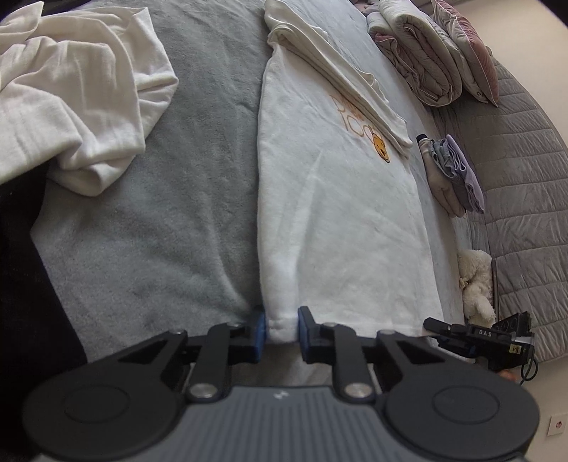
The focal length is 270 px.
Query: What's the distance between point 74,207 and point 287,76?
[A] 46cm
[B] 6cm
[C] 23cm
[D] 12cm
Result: C
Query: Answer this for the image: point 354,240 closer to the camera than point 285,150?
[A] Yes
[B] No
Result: B
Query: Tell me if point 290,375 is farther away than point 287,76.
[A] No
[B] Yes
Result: A
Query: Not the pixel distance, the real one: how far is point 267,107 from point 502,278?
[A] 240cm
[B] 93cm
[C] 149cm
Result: B
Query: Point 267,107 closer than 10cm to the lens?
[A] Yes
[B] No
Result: B
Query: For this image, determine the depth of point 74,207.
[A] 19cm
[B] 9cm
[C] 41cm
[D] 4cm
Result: B
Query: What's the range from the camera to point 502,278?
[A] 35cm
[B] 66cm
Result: B
